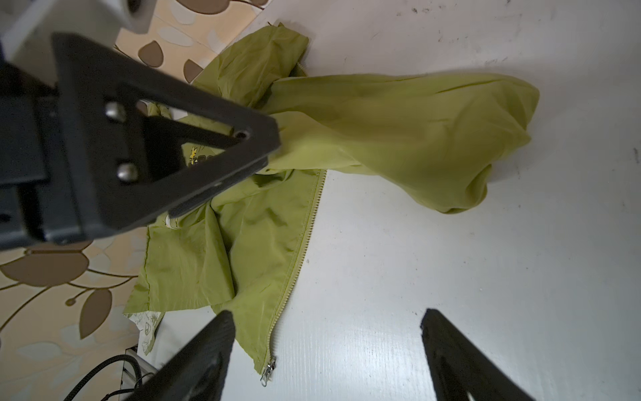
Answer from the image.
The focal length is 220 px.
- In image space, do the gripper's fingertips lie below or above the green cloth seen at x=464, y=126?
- below
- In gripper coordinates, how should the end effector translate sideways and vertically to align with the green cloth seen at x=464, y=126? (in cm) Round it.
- right 11 cm, up 5 cm
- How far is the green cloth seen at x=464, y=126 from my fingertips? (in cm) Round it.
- 18 cm
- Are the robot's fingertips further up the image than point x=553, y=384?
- yes
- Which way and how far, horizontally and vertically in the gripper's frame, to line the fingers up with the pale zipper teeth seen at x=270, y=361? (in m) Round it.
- left 0.08 m, down 0.24 m
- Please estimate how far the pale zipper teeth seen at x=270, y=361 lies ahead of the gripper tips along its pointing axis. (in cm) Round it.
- 12 cm
